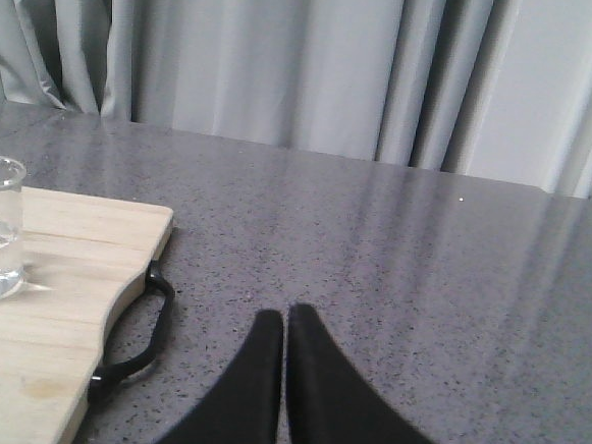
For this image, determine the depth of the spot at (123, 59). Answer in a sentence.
The spot at (123, 59) sits 64.4 cm from the camera.

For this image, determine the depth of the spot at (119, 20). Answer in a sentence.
The spot at (119, 20) sits 62.2 cm from the camera.

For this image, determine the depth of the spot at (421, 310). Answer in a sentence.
The spot at (421, 310) sits 34.2 cm from the camera.

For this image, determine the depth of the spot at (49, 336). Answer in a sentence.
The spot at (49, 336) sits 22.4 cm from the camera.

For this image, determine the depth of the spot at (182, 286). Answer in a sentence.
The spot at (182, 286) sits 31.7 cm from the camera.

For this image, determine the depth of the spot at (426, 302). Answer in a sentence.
The spot at (426, 302) sits 35.3 cm from the camera.

